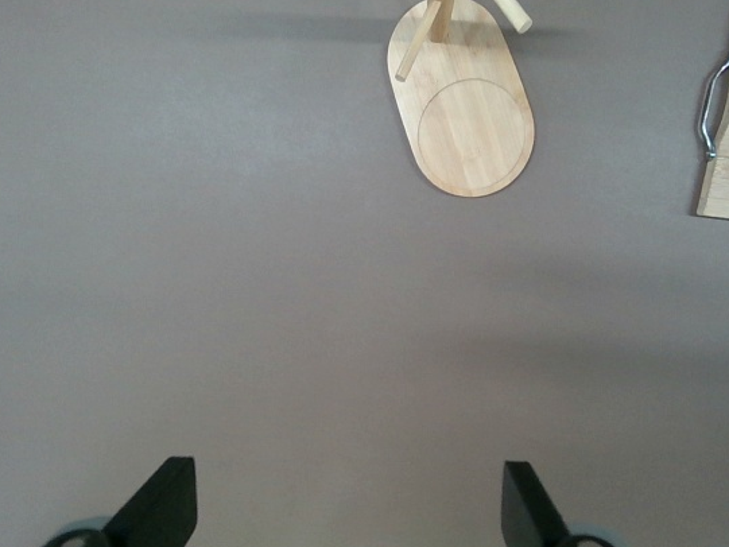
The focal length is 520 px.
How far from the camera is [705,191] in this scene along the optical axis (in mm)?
568

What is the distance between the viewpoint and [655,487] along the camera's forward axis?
2.096ft

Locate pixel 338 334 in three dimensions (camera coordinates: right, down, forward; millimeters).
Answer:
(-31, 76, 644)

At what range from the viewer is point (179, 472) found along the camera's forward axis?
138mm

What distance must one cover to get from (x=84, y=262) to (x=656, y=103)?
69.9 centimetres

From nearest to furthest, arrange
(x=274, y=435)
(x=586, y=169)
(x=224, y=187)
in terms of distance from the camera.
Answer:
(x=586, y=169) → (x=224, y=187) → (x=274, y=435)

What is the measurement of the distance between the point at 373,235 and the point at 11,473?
59.7 cm

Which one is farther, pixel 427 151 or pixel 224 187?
pixel 224 187

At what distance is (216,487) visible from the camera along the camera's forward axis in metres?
0.694

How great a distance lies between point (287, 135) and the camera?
2.008 ft

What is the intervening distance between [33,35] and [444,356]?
60.8 centimetres

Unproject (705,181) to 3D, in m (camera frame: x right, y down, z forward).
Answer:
(0.380, -0.103, 0.569)

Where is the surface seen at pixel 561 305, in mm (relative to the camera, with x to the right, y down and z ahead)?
(235, 38, 614)

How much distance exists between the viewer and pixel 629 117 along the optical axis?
57.4 cm

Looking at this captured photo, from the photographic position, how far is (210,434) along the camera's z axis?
68.2 centimetres

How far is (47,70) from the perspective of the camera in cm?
62.4

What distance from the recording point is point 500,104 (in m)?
0.575

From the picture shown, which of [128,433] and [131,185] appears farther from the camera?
[128,433]

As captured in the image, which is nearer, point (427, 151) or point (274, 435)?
point (427, 151)

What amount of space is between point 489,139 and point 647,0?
218 millimetres

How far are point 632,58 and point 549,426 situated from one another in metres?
0.437

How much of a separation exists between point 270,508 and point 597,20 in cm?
71.2

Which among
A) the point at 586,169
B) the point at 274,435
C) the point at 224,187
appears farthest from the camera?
the point at 274,435
